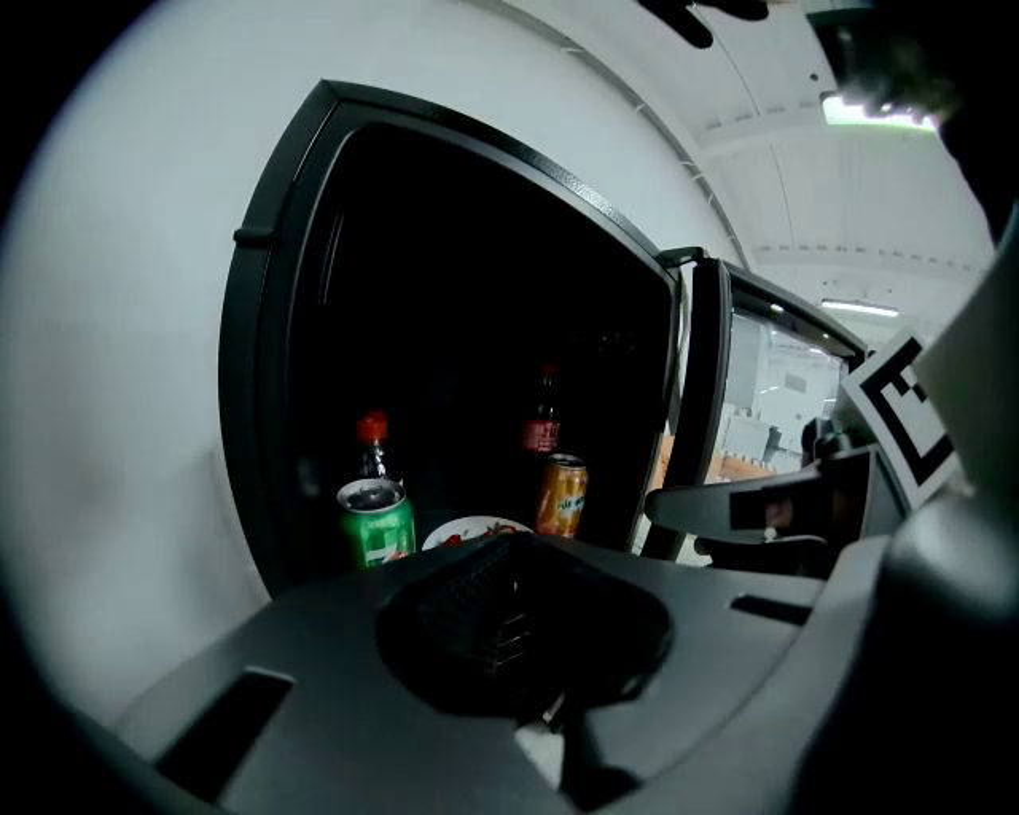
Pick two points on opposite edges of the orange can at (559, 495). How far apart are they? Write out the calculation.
Actual size ~ 5.8 cm
Endpoints: (540, 492), (584, 500)
Apparent size = sqrt((584 - 540)**2 + (500 - 492)**2) = 45 px
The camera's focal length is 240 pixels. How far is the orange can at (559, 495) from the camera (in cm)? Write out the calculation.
Distance = focal length * actual size / apparent size = 240 * 5.8 / 45 = 30.9 cm
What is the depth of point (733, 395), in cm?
23.2
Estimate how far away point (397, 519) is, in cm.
15.8
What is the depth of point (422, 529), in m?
0.31
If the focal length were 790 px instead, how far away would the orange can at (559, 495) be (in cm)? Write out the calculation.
Distance = focal length * actual size / apparent size = 790 * 5.8 / 45 = 101.8 cm
